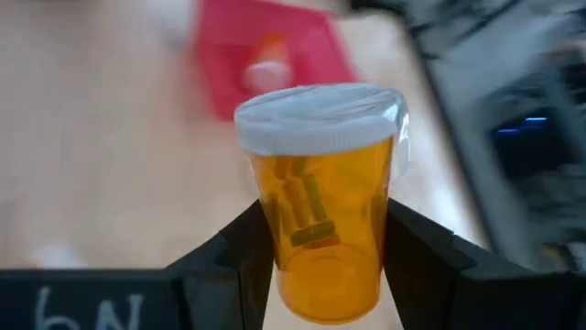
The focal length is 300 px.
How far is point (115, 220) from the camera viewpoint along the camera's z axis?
24.5cm

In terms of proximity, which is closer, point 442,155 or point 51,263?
point 51,263

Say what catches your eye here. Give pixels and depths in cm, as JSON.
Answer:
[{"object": "orange bottle", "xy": [320, 215], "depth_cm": 7.5}]

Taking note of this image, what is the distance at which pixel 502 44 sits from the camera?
8.406 ft

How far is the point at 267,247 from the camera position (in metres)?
0.088

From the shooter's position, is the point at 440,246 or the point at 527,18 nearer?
the point at 440,246

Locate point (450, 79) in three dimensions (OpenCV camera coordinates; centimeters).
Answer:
(150.5, -81.1, 276.2)

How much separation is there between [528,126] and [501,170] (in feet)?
1.309

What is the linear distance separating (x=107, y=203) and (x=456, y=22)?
133.53 inches

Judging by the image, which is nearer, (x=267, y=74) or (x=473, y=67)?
(x=267, y=74)

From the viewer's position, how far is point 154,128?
29.0cm

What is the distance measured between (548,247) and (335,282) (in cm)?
282.3

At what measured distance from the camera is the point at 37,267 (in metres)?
0.209

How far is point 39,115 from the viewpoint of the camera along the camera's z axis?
24.3 cm

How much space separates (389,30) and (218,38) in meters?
0.479

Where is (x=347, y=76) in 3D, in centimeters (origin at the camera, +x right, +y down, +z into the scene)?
(7.0, -11.2, 37.2)

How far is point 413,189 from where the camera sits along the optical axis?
19.03 inches

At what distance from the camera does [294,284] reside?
0.085m
